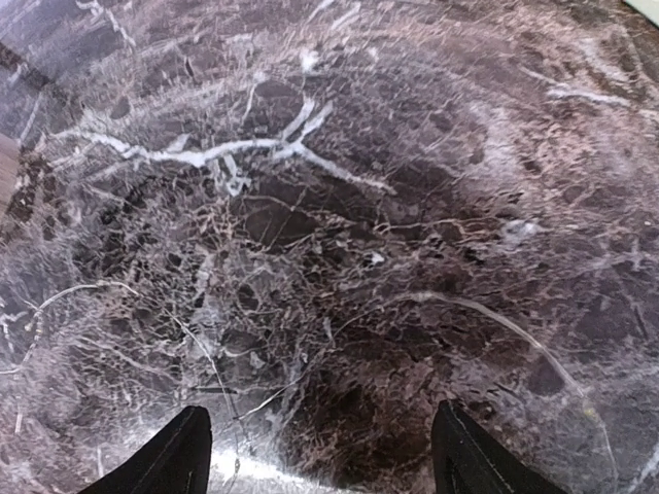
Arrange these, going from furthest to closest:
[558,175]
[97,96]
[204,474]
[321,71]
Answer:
1. [97,96]
2. [321,71]
3. [558,175]
4. [204,474]

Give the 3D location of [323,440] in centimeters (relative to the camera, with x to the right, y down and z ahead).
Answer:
(0.1, 7.2, 11.8)

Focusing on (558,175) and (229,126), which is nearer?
(558,175)

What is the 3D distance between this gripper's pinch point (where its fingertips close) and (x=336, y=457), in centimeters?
3.5

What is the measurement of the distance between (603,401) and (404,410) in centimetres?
8.2

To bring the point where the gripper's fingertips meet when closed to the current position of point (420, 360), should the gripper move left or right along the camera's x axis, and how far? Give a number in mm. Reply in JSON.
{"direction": "right", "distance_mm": 35}

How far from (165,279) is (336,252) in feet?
0.25

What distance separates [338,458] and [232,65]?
0.19 m

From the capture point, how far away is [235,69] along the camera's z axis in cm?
16.0

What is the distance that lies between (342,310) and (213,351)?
5.5cm

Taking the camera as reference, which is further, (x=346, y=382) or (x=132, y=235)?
(x=132, y=235)

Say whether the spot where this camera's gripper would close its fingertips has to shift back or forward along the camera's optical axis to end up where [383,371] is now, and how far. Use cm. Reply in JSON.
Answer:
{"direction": "forward", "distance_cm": 2.6}

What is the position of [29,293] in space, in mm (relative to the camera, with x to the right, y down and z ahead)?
(-180, 28, 166)

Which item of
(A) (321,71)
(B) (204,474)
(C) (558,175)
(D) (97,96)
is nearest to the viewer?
(B) (204,474)

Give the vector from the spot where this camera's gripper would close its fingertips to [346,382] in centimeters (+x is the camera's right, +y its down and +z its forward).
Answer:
(0.9, -0.3, 2.8)

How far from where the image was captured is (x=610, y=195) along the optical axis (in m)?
0.11

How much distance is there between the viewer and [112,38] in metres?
0.20

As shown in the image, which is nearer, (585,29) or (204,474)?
(204,474)

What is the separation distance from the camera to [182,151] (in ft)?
0.51

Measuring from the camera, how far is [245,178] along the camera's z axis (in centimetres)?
14.6

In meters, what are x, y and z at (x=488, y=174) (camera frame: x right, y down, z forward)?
(0.065, -0.029, 0.125)

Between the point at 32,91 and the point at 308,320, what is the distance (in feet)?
1.00

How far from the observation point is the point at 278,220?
139 mm

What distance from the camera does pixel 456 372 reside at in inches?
4.47

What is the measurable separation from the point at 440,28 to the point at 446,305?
130mm

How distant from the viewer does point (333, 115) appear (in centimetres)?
14.3

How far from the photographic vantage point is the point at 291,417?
0.12 metres
